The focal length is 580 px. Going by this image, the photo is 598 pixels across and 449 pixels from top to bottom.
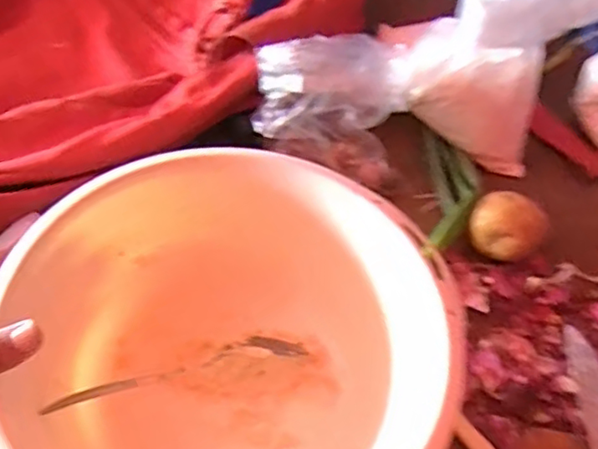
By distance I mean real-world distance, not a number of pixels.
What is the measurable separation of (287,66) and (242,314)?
18.2 centimetres

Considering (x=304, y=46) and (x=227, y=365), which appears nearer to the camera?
(x=227, y=365)

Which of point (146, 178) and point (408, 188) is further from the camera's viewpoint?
point (408, 188)

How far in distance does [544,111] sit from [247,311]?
313 millimetres

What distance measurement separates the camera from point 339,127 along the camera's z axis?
45.0cm

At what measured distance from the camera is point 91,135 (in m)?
0.43

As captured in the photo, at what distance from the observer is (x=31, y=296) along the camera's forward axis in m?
0.33

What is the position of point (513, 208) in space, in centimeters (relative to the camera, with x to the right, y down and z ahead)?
(14.5, -0.9, 44.1)

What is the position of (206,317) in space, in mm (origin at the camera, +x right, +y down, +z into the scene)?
(-68, 67, 411)

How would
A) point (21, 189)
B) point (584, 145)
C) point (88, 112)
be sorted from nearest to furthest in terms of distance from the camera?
1. point (21, 189)
2. point (88, 112)
3. point (584, 145)

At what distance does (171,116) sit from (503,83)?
0.822 ft

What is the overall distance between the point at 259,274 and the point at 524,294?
18.9cm

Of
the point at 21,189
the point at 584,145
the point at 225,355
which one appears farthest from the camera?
the point at 584,145

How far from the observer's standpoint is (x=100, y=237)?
0.37 meters

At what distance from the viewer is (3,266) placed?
0.31 m

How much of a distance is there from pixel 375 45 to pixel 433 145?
10.1 centimetres

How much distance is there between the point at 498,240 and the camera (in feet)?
1.45

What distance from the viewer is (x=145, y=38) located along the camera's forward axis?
22.42 inches

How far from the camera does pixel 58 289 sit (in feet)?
1.14

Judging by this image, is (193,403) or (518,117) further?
(518,117)

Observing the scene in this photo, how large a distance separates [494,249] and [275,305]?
0.530 ft

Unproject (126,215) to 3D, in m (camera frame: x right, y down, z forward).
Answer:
(-0.114, -0.006, 0.372)

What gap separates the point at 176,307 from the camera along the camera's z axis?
40.7 centimetres
